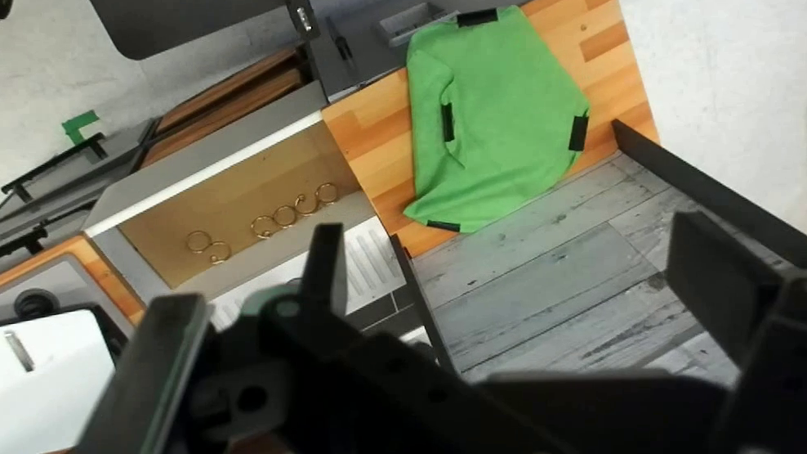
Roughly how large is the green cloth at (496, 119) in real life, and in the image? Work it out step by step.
Real size ≈ 27.1 cm
Edge pixels: (495, 219), (499, 9)
Size in pixels = √((499 − 495)² + (219 − 9)²) = 210 px
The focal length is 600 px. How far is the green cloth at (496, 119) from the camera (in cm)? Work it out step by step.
Depth = focal length × real size / size in pixels = 600 × 27.1 / 210 = 77.4 cm
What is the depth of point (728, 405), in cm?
7.9
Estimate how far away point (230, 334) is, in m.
0.113
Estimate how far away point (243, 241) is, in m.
0.883
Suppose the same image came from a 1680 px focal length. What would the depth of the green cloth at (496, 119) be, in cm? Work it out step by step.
Depth = focal length × real size / size in pixels = 1680 × 27.1 / 210 = 216.8 cm
